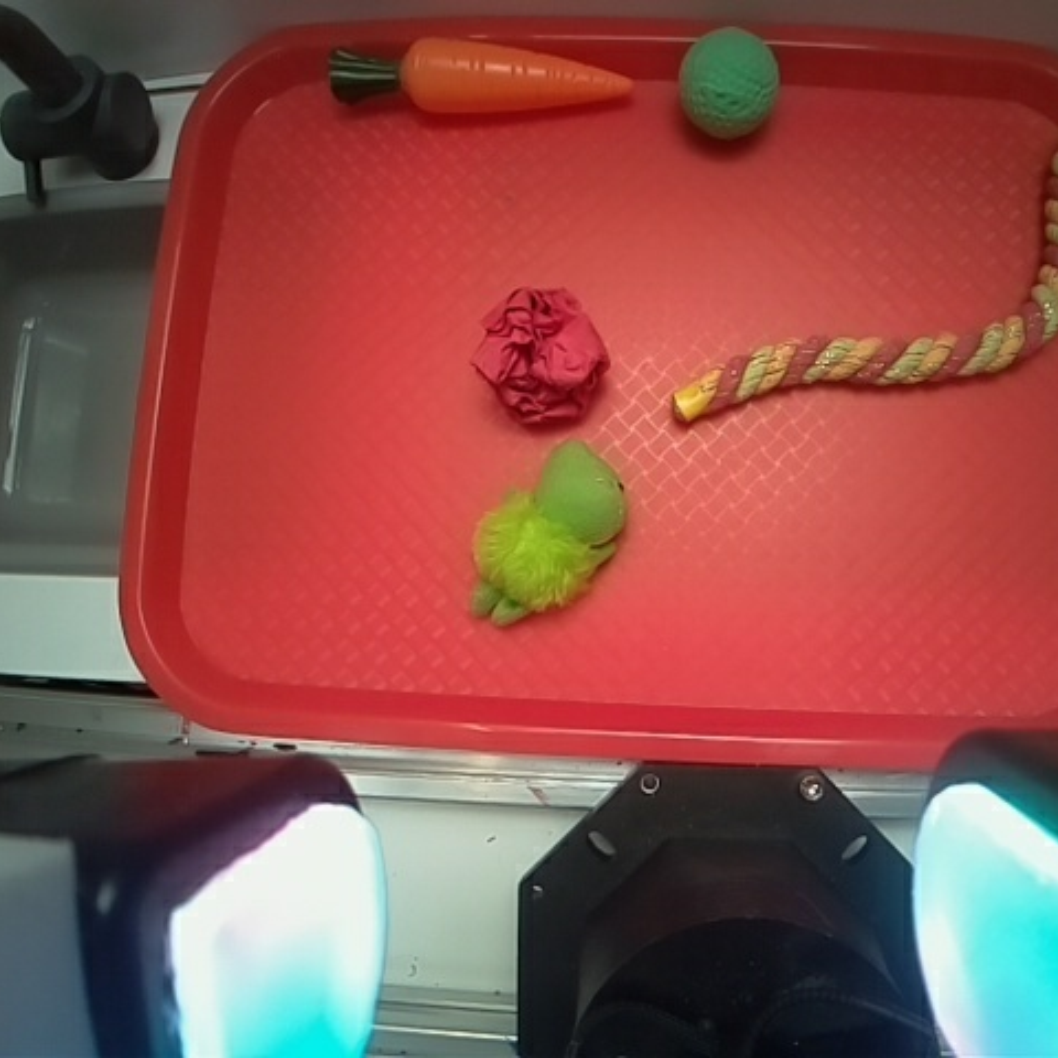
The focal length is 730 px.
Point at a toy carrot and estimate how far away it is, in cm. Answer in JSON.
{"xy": [492, 76], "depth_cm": 29.8}
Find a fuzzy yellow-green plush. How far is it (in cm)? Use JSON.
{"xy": [549, 536], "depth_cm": 27.2}
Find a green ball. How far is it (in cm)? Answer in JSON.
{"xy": [728, 82], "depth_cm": 28.5}
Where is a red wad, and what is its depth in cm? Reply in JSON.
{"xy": [541, 355], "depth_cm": 27.3}
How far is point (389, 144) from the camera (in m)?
0.309
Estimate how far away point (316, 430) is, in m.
0.297
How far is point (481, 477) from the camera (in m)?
0.294
